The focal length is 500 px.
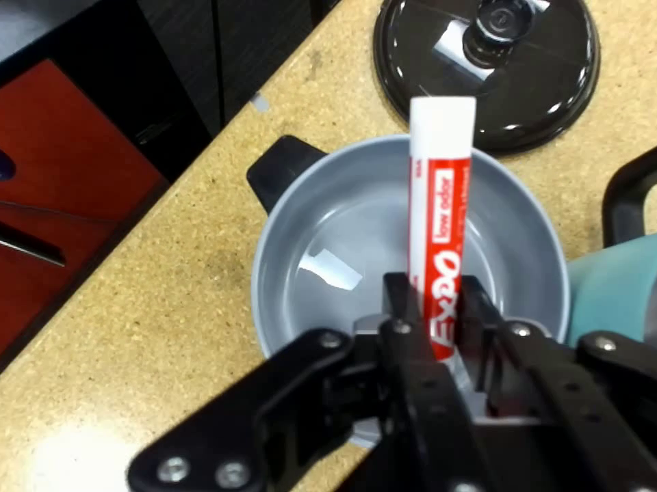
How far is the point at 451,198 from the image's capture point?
161mm

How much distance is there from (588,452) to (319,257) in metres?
0.169

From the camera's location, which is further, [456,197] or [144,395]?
[144,395]

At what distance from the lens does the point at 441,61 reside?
0.266 m

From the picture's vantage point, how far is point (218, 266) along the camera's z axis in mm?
257

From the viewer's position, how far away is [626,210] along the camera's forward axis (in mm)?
231

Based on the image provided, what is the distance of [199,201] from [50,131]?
0.930 m

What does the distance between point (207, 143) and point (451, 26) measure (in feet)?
1.457

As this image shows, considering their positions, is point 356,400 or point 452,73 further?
point 452,73

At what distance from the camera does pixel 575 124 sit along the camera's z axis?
0.272m

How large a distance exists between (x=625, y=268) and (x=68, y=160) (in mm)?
1059

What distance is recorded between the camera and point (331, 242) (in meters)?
0.235

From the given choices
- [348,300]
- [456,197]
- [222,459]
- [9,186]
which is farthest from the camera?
[9,186]

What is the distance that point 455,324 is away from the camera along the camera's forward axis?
168mm

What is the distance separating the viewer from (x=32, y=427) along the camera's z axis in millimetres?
244

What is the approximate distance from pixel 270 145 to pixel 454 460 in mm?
216

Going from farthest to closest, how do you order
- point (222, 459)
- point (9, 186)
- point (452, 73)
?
1. point (9, 186)
2. point (452, 73)
3. point (222, 459)

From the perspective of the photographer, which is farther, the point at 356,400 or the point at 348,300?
the point at 348,300

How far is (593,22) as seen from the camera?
10.71 inches

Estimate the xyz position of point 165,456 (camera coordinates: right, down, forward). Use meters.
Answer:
(-0.028, 0.036, 0.086)

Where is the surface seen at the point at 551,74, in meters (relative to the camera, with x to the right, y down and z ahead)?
(0.119, -0.091, 0.263)

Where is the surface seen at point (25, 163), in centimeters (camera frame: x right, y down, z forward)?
(-59.8, -16.3, 101.3)

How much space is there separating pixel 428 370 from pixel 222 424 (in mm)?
42
